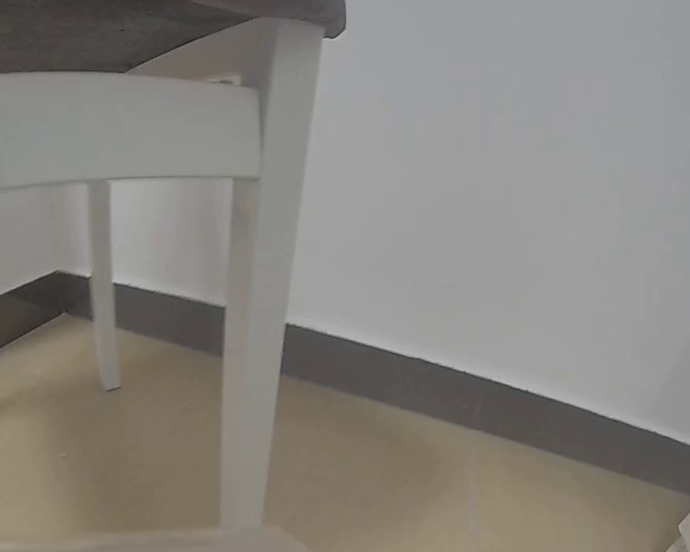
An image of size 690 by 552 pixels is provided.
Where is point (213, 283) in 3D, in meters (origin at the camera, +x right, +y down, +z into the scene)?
(-0.209, 0.006, 0.644)

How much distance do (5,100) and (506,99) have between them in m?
0.52

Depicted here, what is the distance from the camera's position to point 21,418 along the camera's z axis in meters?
0.43

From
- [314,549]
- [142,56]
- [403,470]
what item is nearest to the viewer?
[142,56]

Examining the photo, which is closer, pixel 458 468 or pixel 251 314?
pixel 251 314

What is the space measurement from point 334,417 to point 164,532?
303 mm

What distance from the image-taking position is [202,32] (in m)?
0.20

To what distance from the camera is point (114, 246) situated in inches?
26.14

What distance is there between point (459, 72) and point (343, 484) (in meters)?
0.52

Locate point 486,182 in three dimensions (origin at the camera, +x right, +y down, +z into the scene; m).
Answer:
(0.179, -0.123, 0.528)

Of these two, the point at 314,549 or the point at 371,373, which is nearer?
the point at 314,549

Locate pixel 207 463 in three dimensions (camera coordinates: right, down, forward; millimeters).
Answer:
(-166, 222, 440)

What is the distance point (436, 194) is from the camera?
1.788 feet

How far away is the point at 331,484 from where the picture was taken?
1.479 ft

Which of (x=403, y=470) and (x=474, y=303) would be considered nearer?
(x=403, y=470)

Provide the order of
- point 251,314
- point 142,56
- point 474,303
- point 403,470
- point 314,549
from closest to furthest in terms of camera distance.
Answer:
1. point 251,314
2. point 142,56
3. point 314,549
4. point 403,470
5. point 474,303

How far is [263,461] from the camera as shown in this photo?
0.26 metres

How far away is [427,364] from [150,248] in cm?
48.4

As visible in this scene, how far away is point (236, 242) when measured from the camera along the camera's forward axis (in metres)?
0.20

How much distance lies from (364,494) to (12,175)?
0.47 m

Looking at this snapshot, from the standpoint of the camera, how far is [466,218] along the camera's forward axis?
21.47 inches

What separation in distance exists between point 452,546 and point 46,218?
33.02 inches

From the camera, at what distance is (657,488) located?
1.830 ft
